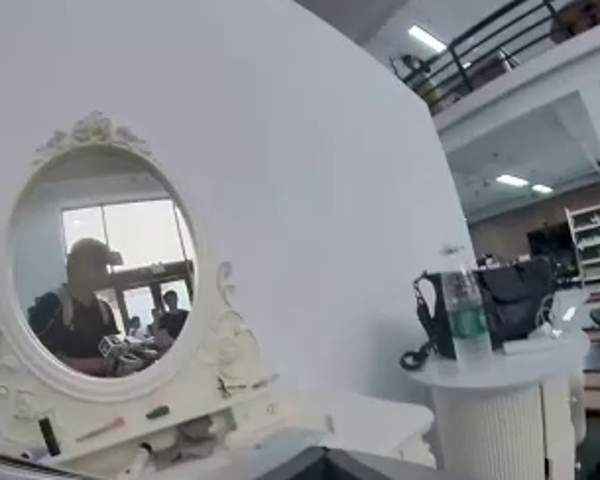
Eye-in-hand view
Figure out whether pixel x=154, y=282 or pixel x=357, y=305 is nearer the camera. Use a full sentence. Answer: From the camera's viewpoint, the closer of pixel x=357, y=305 and pixel x=154, y=282 is pixel x=154, y=282.
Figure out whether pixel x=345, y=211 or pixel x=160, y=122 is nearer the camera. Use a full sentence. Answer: From the camera's viewpoint, the closer of pixel x=160, y=122 and pixel x=345, y=211 is pixel x=160, y=122.
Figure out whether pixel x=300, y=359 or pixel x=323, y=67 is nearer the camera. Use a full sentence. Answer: From the camera's viewpoint, the closer of pixel x=323, y=67 and pixel x=300, y=359 is pixel x=300, y=359.
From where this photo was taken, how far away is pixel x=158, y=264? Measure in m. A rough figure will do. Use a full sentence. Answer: Measured from the camera, pixel x=158, y=264 is 0.73m away.
